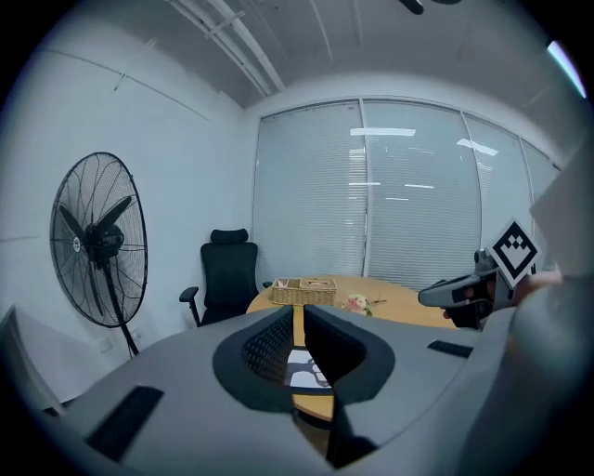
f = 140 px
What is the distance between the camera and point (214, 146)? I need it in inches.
About 42.7 in.
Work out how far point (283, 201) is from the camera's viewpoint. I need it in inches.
About 48.7 in.
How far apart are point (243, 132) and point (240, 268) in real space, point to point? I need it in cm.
About 149.6 cm.
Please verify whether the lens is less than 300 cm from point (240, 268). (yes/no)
Yes.
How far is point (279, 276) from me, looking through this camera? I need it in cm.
About 128.0 cm.
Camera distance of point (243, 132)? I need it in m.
About 1.343 m.
